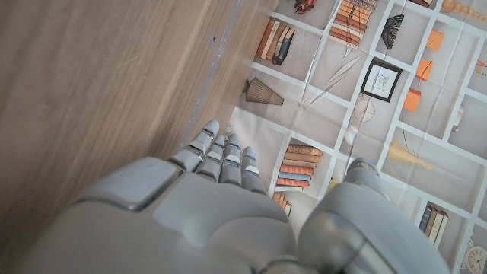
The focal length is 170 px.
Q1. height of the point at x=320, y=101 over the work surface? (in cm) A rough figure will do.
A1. Around 24 centimeters

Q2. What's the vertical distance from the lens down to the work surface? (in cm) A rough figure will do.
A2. Around 11 centimeters

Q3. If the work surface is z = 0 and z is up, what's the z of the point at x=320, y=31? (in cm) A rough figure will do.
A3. Around 17 centimeters

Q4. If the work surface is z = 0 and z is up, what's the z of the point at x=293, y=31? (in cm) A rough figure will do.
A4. Around 9 centimeters

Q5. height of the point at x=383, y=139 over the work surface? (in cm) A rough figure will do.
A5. Around 46 centimeters

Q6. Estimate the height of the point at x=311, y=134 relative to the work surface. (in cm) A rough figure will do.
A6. Around 25 centimeters

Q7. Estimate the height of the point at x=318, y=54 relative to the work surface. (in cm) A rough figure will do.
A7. Around 19 centimeters

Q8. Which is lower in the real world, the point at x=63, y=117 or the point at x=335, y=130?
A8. The point at x=63, y=117

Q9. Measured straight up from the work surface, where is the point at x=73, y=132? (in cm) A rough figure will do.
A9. Around 0 centimeters

